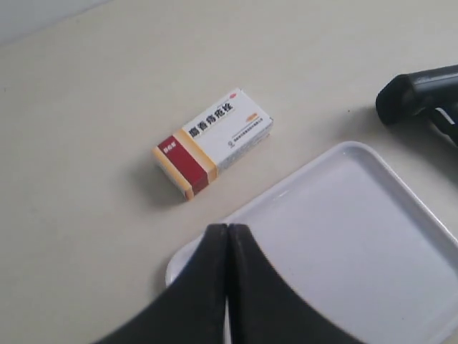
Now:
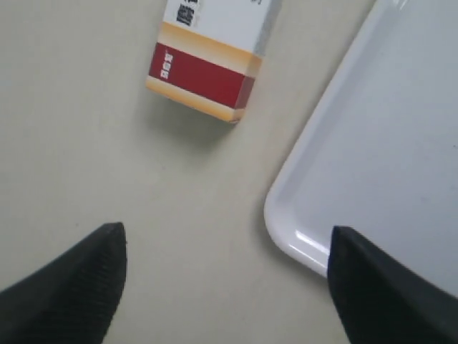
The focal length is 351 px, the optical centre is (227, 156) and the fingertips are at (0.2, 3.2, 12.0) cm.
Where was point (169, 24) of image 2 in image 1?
[183, 131]
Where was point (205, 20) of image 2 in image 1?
[201, 139]
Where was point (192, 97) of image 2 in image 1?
[173, 168]
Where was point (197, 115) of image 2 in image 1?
[164, 186]
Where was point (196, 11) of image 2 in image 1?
[200, 133]
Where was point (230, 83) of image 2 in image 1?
[197, 172]
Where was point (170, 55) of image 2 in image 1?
[175, 143]
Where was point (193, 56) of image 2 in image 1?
[186, 150]
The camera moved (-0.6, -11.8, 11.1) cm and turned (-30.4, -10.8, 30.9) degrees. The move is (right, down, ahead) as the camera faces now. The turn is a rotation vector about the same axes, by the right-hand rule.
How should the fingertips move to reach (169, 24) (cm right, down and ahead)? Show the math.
Same point in image 1: (183, 131)
Lens distortion: small
Without the rotation = (183, 131) rotated by (30.4, 10.8, -30.9) degrees = (182, -58)
Shift in y = -58 − 24 = -82 px
Pixels from centre = -58 − 156 = -214 px
Depth = (focal length × move down − pixels from centre × move ahead) ÷ shift = (351 × (-11.8) − (-214) × 11.1) ÷ (-82) = (-4141.8 − (-2375.4)) ÷ (-82) = -1766.4 ÷ (-82) = 21.5 cm
Right of the camera = (x − centre x) × depth ÷ focal length = (169 − 227) × 21.5 ÷ 351 = -3.6 cm
Down from the camera = (y − centre y) × depth ÷ focal length = (24 − 156) × 21.5 ÷ 351 = -8.1 cm
From the fingertips = (right, down, depth) − fingertips = (-3.6, -8.1, 21.5) − (0.2, 3.2, 12.0) = (-3.8, -11.3, 9.5) cm
Between the fingers? no
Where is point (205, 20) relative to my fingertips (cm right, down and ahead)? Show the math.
Same point in image 1: (201, 139)
Lens distortion: small
Without the rotation = (201, 139) rotated by (30.4, 10.8, -30.9) degrees = (205, -62)
Shift in y = -62 − 20 = -82 px
Pixels from centre = -62 − 156 = -218 px
Depth = (focal length × move down − pixels from centre × move ahead) ÷ shift = (351 × (-11.8) − (-218) × 11.1) ÷ (-82) = (-4141.8 − (-2419.8)) ÷ (-82) = -1722 ÷ (-82) = 21.0 cm
Right of the camera = (x − centre x) × depth ÷ focal length = (205 − 227) × 21.0 ÷ 351 = -1.3 cm
Down from the camera = (y − centre y) × depth ÷ focal length = (20 − 156) × 21.0 ÷ 351 = -8.1 cm
From the fingertips = (right, down, depth) − fingertips = (-1.3, -8.1, 21.0) − (0.2, 3.2, 12.0) = (-1.5, -11.3, 9.0) cm
Between the fingers? no
